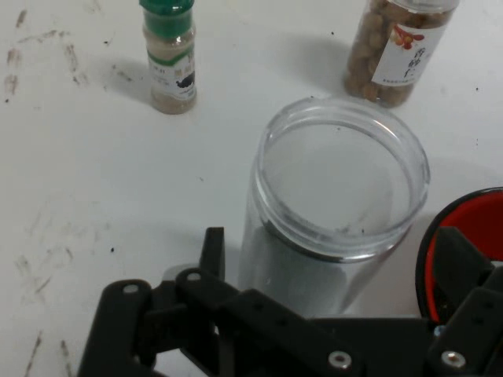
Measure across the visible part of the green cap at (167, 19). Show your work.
Actual size ≈ 3.1 cm
Edges: (145, 19), (191, 19)
Apparent size = 191 − 145 = 46 px
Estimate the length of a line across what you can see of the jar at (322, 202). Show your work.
Actual size ≈ 6.2 cm
Edges: (251, 171), (403, 239)
Apparent size = √((403 − 251)² + (239 − 171)²) = 167 px
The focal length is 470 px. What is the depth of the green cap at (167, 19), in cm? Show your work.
Distance = focal length × actual size / apparent size = 470 × 3.1 / 46 = 31.7 cm
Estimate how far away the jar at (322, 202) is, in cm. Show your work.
Distance = focal length × actual size / apparent size = 470 × 6.2 / 167 = 17.4 cm
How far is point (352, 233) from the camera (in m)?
0.163
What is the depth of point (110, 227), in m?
0.338
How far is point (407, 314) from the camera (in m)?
0.323
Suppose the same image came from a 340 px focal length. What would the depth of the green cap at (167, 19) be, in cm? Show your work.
Distance = focal length × actual size / apparent size = 340 × 3.1 / 46 = 22.9 cm
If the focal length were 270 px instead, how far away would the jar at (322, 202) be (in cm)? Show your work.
Distance = focal length × actual size / apparent size = 270 × 6.2 / 167 = 10.0 cm
